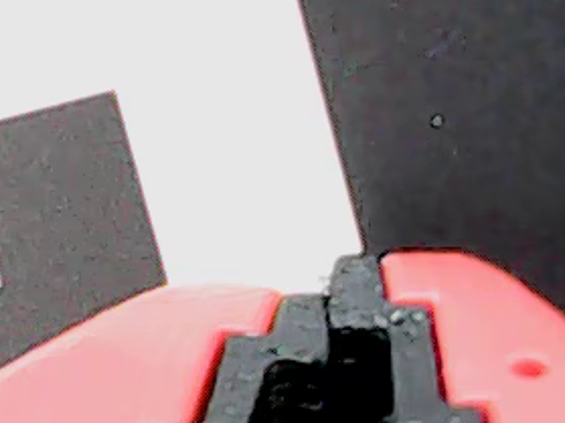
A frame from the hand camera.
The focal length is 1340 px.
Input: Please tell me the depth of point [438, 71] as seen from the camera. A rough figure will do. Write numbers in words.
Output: Nine centimetres
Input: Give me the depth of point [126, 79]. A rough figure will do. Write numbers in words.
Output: Nine centimetres
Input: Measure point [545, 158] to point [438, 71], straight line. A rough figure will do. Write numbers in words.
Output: One centimetre
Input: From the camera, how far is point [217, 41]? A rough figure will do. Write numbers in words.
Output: Nine centimetres
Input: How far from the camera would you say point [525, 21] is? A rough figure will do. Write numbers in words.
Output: Nine centimetres
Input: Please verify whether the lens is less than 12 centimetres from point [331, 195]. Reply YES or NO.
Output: YES
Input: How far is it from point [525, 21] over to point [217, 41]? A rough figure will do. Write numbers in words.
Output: Two centimetres
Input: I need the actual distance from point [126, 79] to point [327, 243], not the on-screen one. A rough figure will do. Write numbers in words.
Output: Two centimetres
